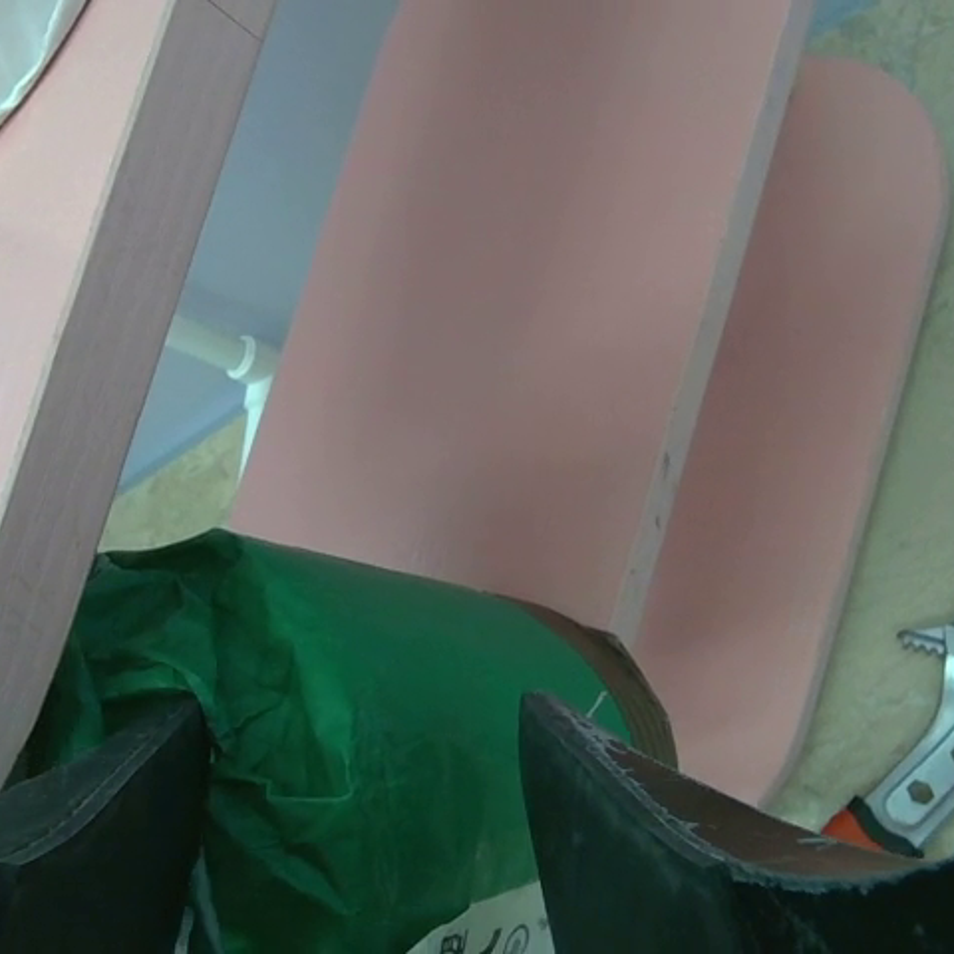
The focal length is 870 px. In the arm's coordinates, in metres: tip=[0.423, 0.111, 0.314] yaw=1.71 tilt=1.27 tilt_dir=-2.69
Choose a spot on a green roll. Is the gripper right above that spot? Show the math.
Green roll: pixel (372, 736)
Where the gripper would land: (361, 700)
Gap right in the picture ≈ 0.006 m
Gap up in the picture ≈ -0.007 m
Picture right, in the arm's axes = (cos(yaw), sin(yaw)) = (cos(1.71), sin(1.71)) = (-0.139, 0.990)
Picture up, in the arm's axes = (-sin(yaw), cos(yaw)) = (-0.990, -0.139)
Move = gap right * picture right + gap up * picture up = 0.006 * (-0.139, 0.990) + (-0.007) * (-0.990, -0.139) = (0.006, 0.007) m
Target = tip + move = (0.423, 0.111) + (0.006, 0.007) = (0.429, 0.118) m
Distance to move = sqrt(0.006^2 + 0.007^2) = 0.009 m
Lined up (within 0.02 m)? 0.009 < 0.02, so yes
